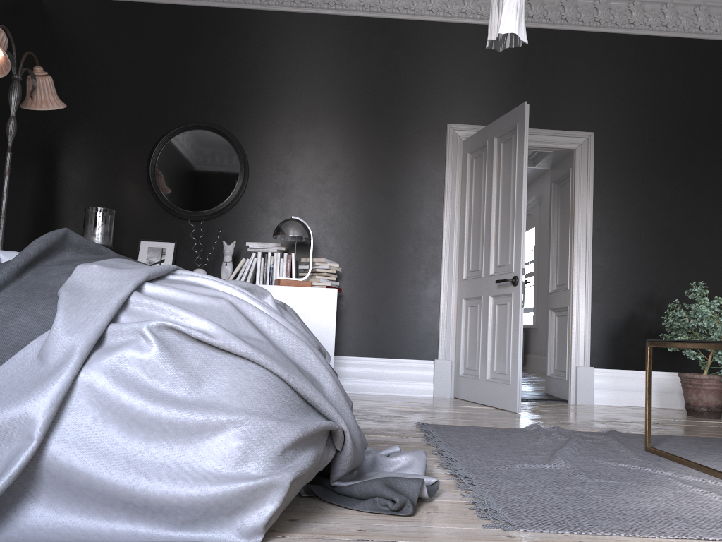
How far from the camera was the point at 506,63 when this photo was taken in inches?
233

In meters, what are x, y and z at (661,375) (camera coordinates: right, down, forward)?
(2.74, 0.84, 5.72)

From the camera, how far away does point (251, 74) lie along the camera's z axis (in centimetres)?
583

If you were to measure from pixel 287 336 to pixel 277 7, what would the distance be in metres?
4.82

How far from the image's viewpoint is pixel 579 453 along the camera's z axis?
2974 mm

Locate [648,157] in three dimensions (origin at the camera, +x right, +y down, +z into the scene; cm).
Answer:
(271, -119, 590)

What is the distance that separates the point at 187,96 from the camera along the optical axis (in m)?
5.79

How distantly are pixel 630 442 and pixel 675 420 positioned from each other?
1.57 metres

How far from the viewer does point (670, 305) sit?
5355 millimetres

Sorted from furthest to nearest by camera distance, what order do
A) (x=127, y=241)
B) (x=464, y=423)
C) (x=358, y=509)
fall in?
1. (x=127, y=241)
2. (x=464, y=423)
3. (x=358, y=509)

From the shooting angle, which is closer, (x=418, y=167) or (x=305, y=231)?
(x=305, y=231)

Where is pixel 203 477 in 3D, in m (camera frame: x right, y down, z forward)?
(-0.38, 0.46, 1.49)

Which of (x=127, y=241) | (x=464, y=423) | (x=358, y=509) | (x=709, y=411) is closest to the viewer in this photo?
(x=358, y=509)

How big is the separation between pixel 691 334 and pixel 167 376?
18.0 ft

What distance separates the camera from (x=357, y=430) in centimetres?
203

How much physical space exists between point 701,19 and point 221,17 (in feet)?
15.0

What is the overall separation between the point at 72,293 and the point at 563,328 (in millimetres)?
5174

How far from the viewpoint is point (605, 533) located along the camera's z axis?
171 centimetres

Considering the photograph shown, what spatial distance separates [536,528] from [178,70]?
534 cm

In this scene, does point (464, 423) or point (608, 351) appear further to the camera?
point (608, 351)

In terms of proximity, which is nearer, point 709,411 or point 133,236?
point 709,411

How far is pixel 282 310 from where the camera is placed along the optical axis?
2.74 meters

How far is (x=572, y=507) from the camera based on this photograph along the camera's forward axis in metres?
1.97
